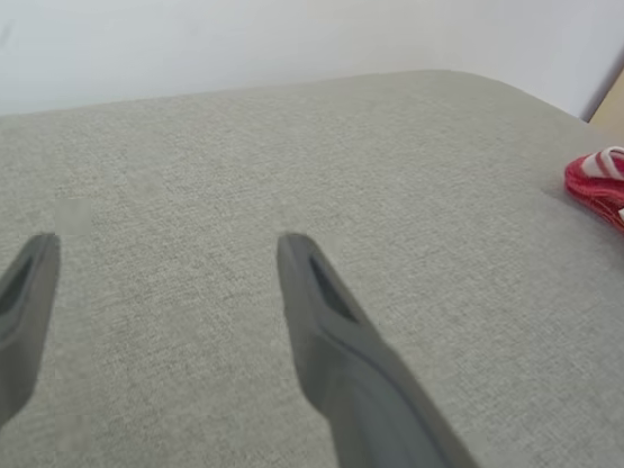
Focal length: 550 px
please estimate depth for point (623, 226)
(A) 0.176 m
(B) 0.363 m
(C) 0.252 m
(B)
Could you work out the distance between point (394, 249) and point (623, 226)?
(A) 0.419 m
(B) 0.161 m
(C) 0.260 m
(B)
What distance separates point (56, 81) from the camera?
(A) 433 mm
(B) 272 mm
(A)
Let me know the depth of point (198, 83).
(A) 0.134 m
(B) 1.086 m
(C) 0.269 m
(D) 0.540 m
(D)
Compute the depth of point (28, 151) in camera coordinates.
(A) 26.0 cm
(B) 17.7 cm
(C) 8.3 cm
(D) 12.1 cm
(A)
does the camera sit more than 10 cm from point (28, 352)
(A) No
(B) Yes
(A)
